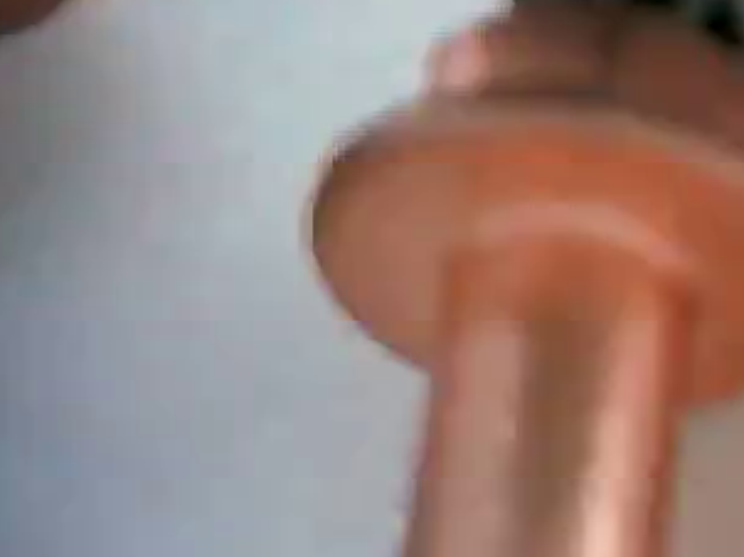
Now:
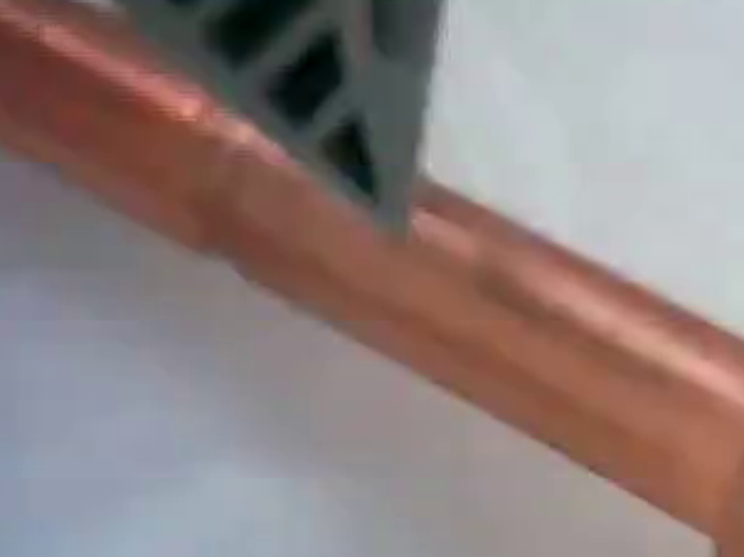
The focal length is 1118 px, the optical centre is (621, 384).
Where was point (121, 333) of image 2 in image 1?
out of view
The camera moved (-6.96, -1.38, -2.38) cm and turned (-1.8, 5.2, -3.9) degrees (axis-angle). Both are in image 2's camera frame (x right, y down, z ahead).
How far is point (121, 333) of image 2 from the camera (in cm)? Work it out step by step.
Match in image 1: out of view, so can't triangulate
Depth by eye: about 16.1 cm
